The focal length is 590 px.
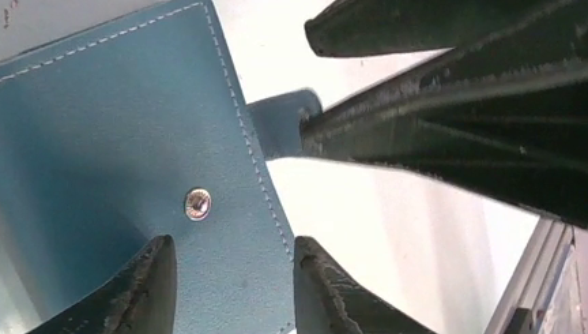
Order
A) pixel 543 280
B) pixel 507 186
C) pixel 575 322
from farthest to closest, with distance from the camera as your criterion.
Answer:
pixel 575 322 → pixel 543 280 → pixel 507 186

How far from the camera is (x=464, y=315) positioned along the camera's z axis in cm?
39.2

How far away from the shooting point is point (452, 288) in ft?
1.230

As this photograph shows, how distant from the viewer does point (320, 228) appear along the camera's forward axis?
0.828 ft

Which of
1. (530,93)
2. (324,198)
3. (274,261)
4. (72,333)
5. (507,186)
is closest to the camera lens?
(72,333)

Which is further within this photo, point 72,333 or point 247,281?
point 247,281

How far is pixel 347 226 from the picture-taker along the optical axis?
271 millimetres

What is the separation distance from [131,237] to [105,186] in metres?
0.015

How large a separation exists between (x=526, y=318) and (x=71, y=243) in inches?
16.59

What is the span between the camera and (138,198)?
0.476 ft

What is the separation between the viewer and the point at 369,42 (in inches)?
6.83

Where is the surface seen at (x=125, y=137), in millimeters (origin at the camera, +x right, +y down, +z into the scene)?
(-42, -7, 143)

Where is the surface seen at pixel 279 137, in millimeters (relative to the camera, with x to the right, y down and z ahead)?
(-5, -9, 183)

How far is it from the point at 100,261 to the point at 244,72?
0.097m

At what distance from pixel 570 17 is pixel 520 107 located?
1.12 inches

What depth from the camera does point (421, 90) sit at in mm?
132

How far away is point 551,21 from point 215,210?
93 millimetres

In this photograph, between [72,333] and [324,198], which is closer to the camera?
[72,333]

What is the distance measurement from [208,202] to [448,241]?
0.804 ft

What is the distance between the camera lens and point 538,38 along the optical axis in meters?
0.113

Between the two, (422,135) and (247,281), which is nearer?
(422,135)

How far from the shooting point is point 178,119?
0.502 feet

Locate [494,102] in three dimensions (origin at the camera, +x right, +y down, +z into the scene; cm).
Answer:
(4.4, -1.4, 13.3)
